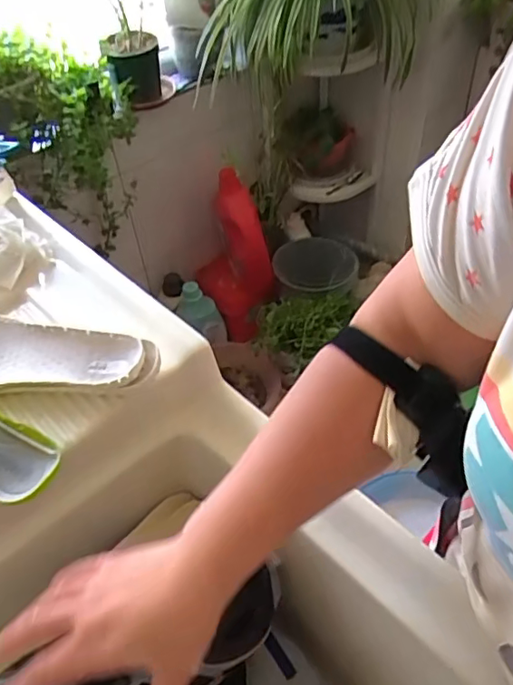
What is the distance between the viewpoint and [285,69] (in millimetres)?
1299

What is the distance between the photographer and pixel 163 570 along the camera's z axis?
1.101 ft

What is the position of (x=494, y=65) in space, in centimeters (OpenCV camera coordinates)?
(64.3, -74.7, 149.6)

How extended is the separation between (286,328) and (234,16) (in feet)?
2.459

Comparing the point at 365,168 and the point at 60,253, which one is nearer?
the point at 60,253

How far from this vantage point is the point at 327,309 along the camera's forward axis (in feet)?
5.030

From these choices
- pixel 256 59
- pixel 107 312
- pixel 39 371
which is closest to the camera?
pixel 39 371

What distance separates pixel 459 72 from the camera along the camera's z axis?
4.933ft

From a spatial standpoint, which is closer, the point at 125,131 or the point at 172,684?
the point at 172,684

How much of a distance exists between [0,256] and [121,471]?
27.4cm

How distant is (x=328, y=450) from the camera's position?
1.118ft

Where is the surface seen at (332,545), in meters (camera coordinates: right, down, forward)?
(0.059, 0.159, 0.430)

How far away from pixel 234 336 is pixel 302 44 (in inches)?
33.50

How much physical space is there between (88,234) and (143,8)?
563mm

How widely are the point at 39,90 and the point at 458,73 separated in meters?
1.073

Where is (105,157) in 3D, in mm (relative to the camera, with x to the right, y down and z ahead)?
(-354, -434, 1320)

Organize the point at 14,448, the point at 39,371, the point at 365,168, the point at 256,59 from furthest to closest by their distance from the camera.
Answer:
the point at 365,168
the point at 256,59
the point at 39,371
the point at 14,448

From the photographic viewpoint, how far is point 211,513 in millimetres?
340

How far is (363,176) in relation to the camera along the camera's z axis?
1.807 metres

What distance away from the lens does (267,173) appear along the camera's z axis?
168.6cm

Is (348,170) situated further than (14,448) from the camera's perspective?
Yes

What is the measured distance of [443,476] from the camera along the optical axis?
366mm

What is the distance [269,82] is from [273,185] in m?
0.378
